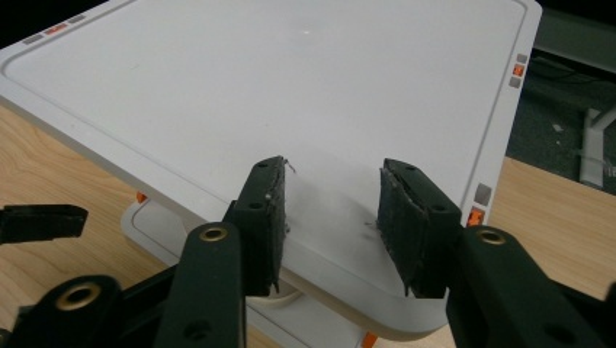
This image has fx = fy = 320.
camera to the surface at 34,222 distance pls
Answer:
~184 millimeters
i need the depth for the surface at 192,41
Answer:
~179 millimeters
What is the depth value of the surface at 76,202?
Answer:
~304 millimeters
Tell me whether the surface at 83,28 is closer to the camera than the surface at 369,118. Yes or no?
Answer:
no
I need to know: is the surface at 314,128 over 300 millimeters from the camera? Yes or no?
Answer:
no
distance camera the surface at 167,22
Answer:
~189 millimeters
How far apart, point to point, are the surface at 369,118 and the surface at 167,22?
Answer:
~138 millimeters
